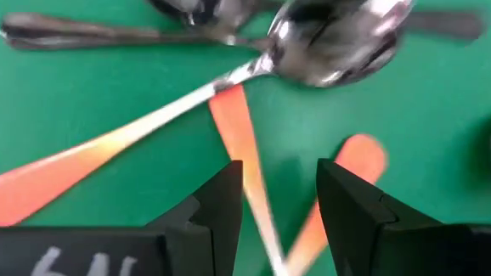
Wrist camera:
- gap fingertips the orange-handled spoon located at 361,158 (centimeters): 4.9
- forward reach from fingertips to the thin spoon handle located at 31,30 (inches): 1.3
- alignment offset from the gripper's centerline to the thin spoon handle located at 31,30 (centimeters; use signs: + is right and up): (-10.8, 5.2)
